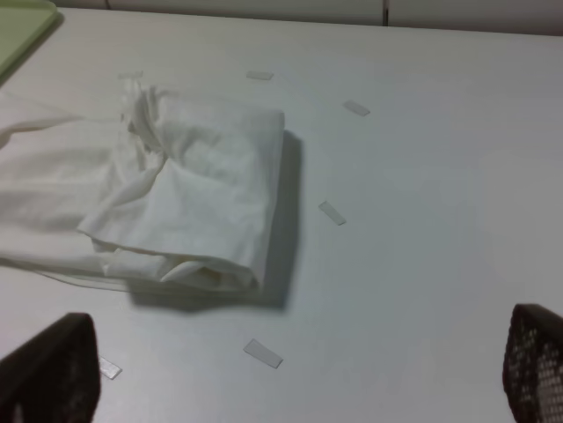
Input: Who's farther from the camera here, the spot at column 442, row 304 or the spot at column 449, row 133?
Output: the spot at column 449, row 133
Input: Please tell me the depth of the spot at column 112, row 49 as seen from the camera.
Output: about 27.6 in
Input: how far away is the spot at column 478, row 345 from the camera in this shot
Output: about 14.8 in
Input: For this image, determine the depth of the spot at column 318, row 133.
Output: about 21.5 in
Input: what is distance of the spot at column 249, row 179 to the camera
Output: about 17.4 in
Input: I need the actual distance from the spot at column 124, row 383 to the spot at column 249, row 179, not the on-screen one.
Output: about 7.2 in
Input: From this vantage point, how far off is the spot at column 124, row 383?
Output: about 15.2 in
